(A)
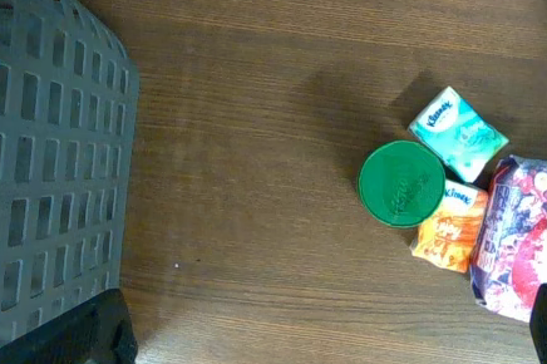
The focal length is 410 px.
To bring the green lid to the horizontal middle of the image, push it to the left.
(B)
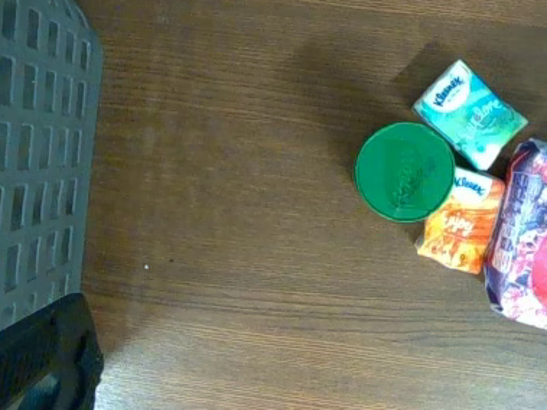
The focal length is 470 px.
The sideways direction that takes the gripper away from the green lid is left.
